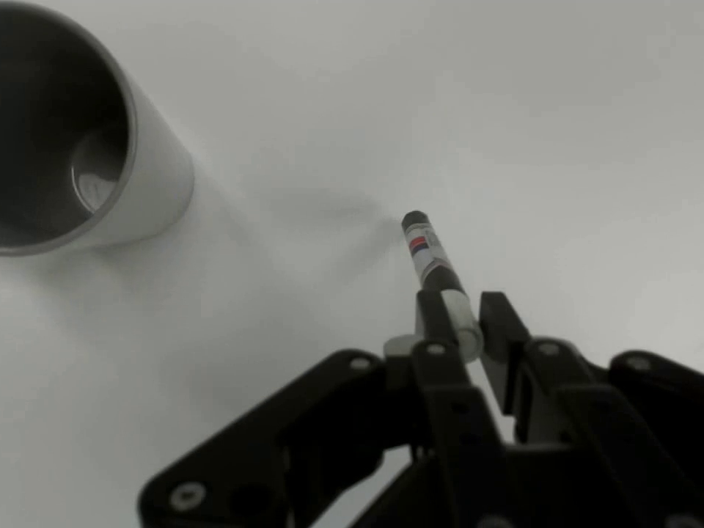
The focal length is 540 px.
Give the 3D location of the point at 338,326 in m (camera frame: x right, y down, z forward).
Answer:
(-0.008, 0.038, 0.326)

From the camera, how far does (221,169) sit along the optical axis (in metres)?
0.317

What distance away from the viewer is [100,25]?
30.8 cm

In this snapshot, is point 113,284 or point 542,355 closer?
point 542,355

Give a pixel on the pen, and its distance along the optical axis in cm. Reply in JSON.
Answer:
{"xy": [429, 248], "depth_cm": 21.8}

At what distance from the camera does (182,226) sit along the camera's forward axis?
317 mm

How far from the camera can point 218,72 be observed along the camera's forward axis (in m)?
0.314

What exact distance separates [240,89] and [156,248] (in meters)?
0.105

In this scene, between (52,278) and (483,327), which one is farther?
(52,278)

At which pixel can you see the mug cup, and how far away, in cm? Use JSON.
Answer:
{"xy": [163, 173], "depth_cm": 22.9}

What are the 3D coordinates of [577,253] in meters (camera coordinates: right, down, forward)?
(0.142, -0.007, 0.335)

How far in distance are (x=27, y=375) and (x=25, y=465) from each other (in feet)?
0.170

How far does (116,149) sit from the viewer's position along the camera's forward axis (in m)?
0.307

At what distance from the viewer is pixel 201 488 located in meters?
0.085

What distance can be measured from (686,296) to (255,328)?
0.903 feet

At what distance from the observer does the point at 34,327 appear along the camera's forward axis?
1.023 ft

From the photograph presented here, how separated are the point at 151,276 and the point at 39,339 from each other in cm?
7.1

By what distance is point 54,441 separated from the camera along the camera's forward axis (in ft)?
1.034

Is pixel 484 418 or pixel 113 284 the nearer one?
pixel 484 418
